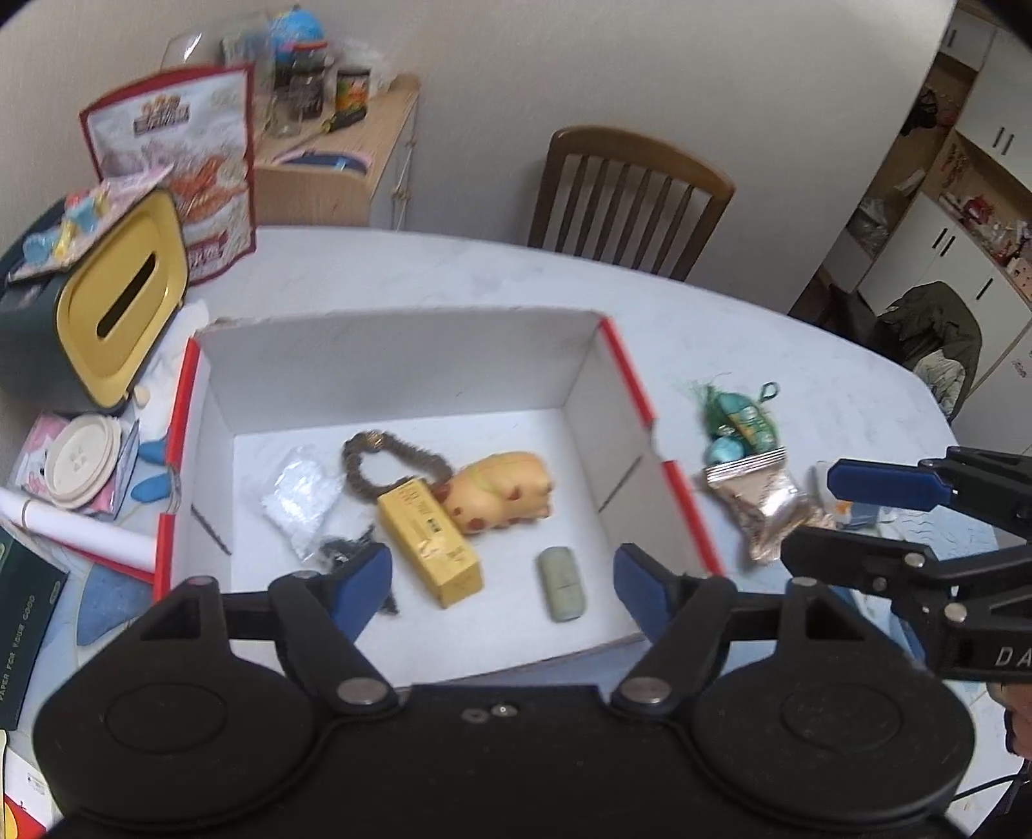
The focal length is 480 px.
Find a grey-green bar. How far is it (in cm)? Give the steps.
Position in the image: (563, 585)
Opposite edges: (541, 589), (580, 578)
Size in the image = √((580 - 541)² + (589 - 578)²) = 41 px
True size ≈ 2.6 cm
Depth = focal length · true size / size in the image = 480 · 2.6 / 41 = 30.4 cm
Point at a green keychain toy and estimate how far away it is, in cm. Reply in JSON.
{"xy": [739, 417], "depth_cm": 39.4}
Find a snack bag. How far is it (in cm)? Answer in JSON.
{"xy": [188, 162], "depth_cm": 30.9}
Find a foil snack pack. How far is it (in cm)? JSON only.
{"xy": [765, 501], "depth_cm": 35.0}
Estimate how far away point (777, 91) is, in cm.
78.9
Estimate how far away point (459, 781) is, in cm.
4.4
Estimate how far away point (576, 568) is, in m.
0.308
